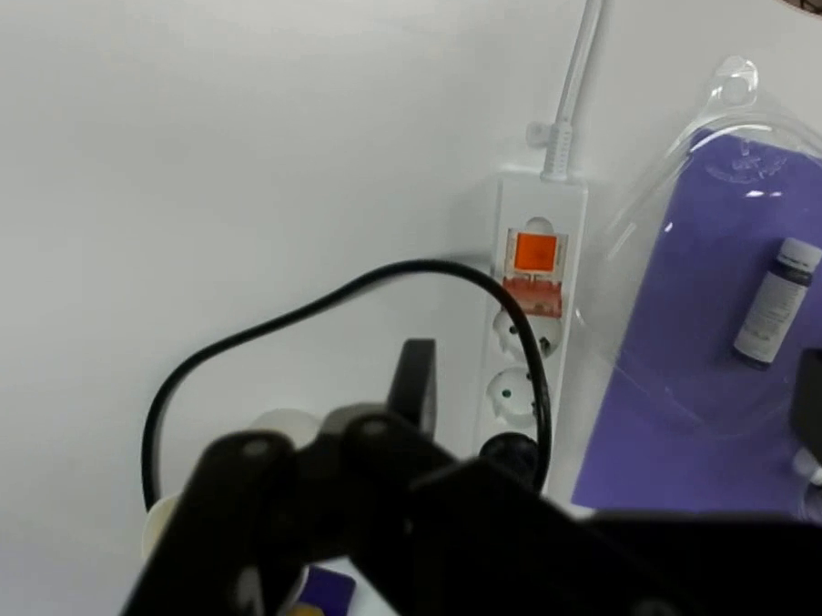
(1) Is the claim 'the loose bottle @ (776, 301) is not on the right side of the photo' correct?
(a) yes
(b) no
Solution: (b)
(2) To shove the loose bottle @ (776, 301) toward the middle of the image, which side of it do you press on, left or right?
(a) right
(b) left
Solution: (a)
